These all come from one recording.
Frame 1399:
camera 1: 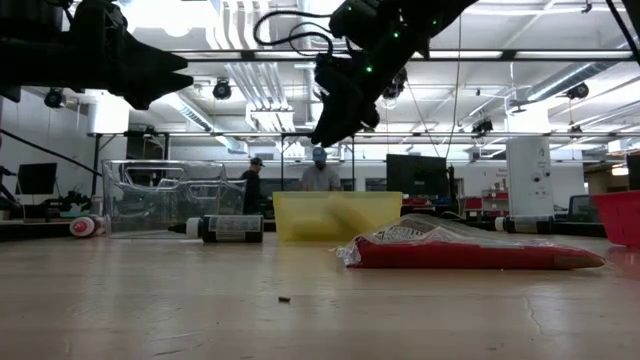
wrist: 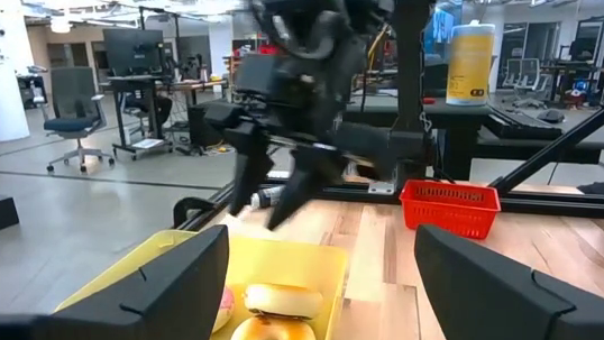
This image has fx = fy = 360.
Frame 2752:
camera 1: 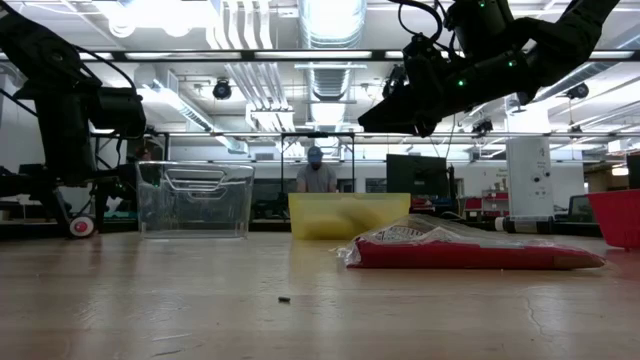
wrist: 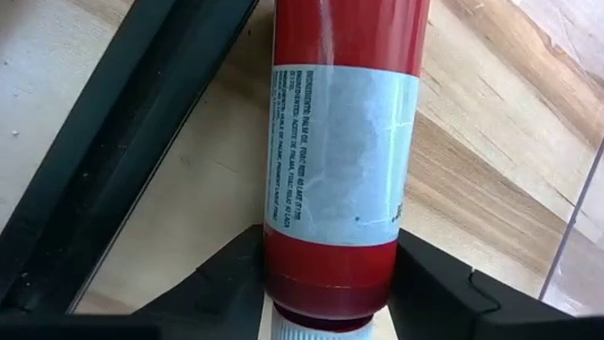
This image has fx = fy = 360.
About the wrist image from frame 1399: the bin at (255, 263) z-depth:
47 cm.
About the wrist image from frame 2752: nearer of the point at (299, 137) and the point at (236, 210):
The point at (299, 137).
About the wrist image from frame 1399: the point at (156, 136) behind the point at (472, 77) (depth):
387 cm.
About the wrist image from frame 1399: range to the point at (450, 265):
9 cm.
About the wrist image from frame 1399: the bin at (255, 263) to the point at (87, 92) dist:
394 cm.
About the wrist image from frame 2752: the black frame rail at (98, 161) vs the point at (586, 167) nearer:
The black frame rail at (98, 161).
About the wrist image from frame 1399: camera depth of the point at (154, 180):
363 cm.
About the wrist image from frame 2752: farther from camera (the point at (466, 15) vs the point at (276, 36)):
The point at (466, 15).
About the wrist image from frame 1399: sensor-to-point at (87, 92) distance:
364 cm.
